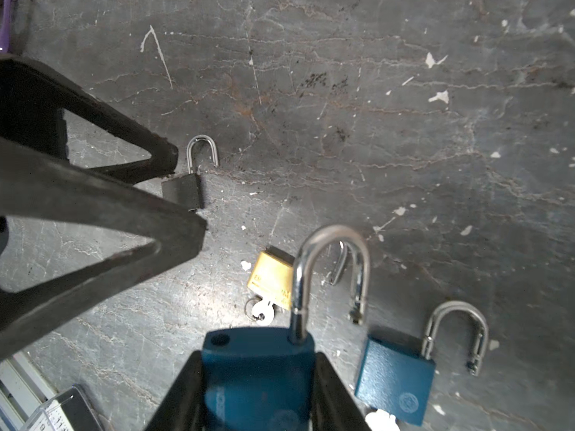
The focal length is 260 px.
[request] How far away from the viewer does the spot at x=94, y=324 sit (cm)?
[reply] ~22.0 cm.
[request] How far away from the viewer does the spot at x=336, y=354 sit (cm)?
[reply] ~17.8 cm.
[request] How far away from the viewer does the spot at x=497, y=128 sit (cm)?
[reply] ~17.1 cm.
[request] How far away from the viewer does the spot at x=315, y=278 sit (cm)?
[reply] ~18.5 cm.
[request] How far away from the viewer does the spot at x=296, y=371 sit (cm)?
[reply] ~8.2 cm.
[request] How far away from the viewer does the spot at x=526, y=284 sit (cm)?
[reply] ~16.2 cm.
